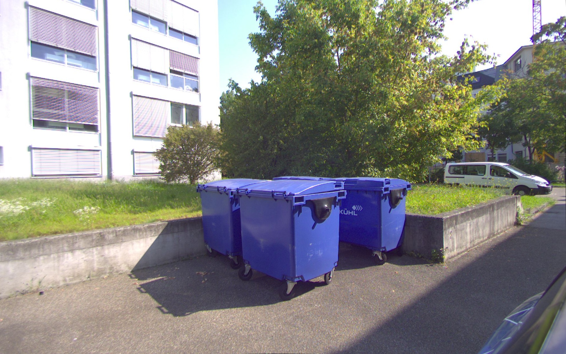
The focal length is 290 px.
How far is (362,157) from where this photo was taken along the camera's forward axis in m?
9.02

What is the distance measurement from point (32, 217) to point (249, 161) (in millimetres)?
6646

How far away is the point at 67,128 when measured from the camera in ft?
46.5

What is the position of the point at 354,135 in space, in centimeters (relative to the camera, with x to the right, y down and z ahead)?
(225, -109, 870)

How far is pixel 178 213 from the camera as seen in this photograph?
5.72 m

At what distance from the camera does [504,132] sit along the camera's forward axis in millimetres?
29158

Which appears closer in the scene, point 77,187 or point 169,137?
point 77,187

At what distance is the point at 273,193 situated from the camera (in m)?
3.45

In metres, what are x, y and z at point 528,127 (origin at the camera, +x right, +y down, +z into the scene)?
(24.00, -4.26, 28.19)

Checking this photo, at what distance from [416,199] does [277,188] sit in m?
4.24

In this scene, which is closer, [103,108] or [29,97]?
[29,97]

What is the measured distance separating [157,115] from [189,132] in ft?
15.7

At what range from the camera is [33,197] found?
20.6 ft

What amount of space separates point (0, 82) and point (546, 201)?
23417 mm

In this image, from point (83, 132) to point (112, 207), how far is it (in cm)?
1107

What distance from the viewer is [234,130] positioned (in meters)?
10.4

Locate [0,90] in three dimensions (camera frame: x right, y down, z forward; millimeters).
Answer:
(-11826, -3381, 12423)

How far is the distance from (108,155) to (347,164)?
12.8m

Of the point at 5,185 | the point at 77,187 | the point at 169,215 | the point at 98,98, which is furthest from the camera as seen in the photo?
the point at 98,98

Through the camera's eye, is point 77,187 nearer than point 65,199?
No

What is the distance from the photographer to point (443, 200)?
20.3ft

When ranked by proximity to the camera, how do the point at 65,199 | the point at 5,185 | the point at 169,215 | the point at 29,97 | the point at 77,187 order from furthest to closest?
the point at 29,97, the point at 5,185, the point at 77,187, the point at 65,199, the point at 169,215

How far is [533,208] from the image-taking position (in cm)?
931
